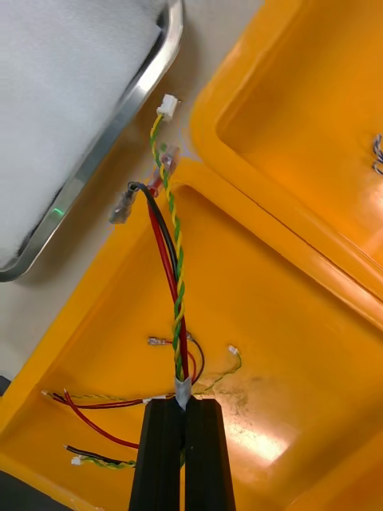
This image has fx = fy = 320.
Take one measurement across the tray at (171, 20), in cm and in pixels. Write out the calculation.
True size ≈ 22.4 cm
Opposite edges: (15, 279), (182, 11)
Size in the image = sqrt((182 - 15)^2 + (279 - 11)^2) = 316 px
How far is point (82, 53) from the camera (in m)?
0.221
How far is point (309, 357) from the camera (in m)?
0.291
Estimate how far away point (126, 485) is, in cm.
30.9
